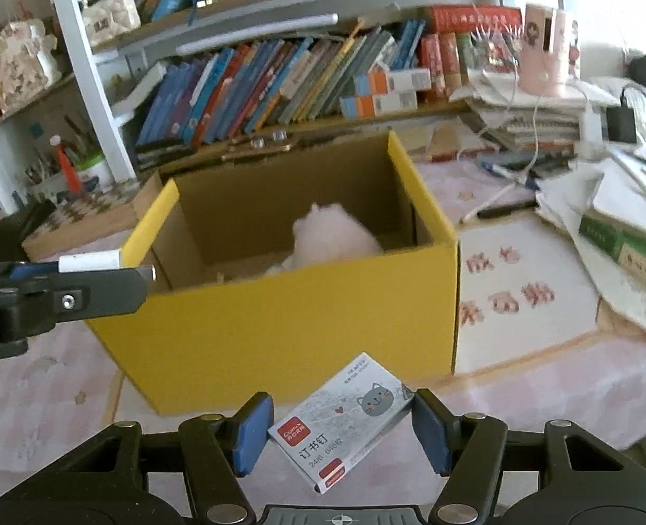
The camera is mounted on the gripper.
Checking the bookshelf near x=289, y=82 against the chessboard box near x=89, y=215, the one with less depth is the chessboard box.
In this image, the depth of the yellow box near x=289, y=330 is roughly 234 millimeters.
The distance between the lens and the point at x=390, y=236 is 430 millimeters.
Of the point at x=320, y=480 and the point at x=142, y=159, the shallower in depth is the point at x=320, y=480.
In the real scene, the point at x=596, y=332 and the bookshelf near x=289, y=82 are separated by 696 millimeters, point to point.
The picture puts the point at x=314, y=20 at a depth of 651 millimeters.
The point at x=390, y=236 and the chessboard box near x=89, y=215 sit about 525 millimeters from each other.
